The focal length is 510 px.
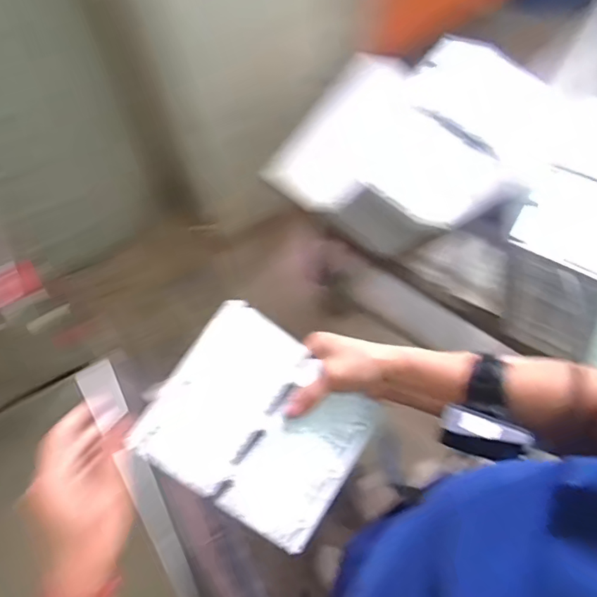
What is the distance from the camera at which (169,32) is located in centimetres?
101.1

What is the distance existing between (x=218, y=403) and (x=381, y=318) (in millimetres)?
898

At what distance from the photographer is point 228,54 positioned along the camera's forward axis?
3.333 feet

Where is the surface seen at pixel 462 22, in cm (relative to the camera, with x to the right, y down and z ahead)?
(54.2, -91.3, 170.4)

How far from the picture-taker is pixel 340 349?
1.617 ft

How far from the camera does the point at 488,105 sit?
0.987 m

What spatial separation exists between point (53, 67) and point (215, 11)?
0.338 metres

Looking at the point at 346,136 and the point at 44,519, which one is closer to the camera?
the point at 44,519

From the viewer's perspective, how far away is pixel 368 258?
1.150 m

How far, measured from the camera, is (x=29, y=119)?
3.316 feet

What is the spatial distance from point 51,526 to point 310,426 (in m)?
0.231

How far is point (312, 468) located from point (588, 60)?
790 millimetres

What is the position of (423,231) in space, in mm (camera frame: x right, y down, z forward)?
(222, -118, 915)

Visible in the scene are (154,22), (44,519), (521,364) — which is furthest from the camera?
(154,22)

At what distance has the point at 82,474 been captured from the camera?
35.7cm

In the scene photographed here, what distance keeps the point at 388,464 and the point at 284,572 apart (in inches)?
23.58

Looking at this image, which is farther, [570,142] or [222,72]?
[222,72]

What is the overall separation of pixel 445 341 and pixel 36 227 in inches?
36.57

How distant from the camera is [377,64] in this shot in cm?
104.9

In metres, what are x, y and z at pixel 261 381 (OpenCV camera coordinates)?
(-0.035, 0.078, 0.481)

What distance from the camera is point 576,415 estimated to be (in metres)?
0.428

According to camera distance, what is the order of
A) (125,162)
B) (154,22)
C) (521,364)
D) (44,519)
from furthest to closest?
(125,162) > (154,22) > (521,364) > (44,519)
